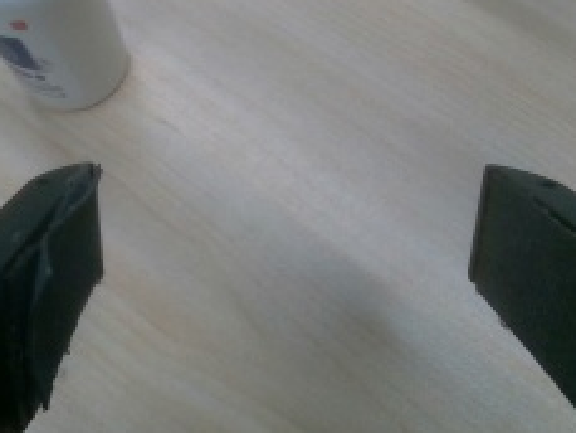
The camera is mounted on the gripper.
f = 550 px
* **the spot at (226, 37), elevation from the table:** 0.0 centimetres
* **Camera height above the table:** 14.0 centimetres
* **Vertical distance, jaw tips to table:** 3.1 centimetres
